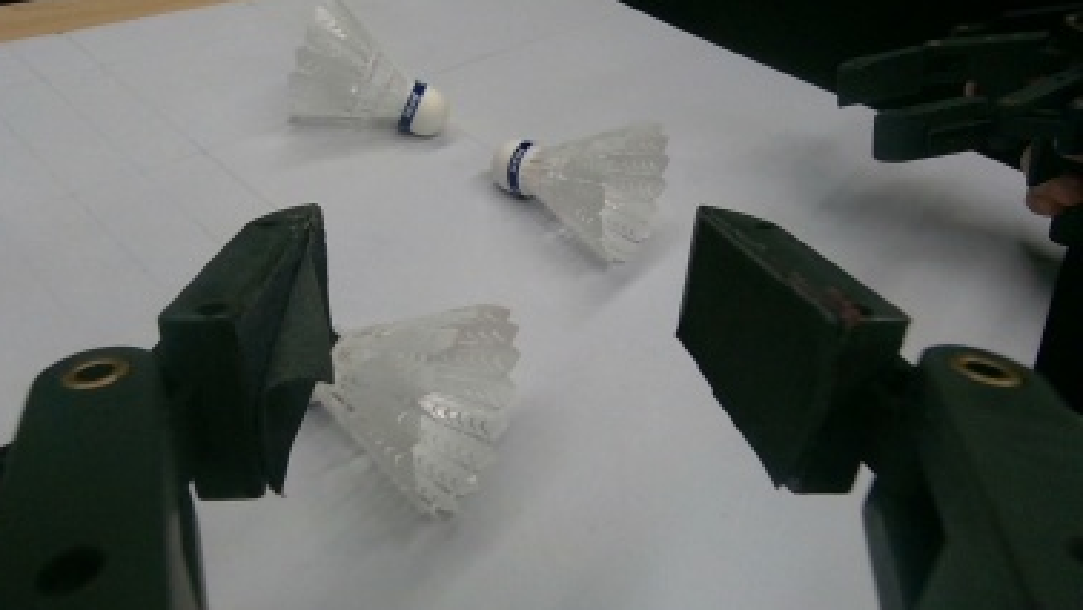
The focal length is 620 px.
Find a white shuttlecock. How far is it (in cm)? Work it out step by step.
Location: (591, 176)
Endpoints: (576, 141), (590, 246)
Size in the image = √((590 - 576)² + (246 - 141)²) = 106 px
Actual size ≈ 4.7 cm
Distance from the camera = focal length × actual size / size in the image = 620 × 4.7 / 106 = 27.5 cm
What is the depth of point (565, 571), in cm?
17.9
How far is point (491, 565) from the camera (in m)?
0.18
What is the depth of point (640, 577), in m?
0.18
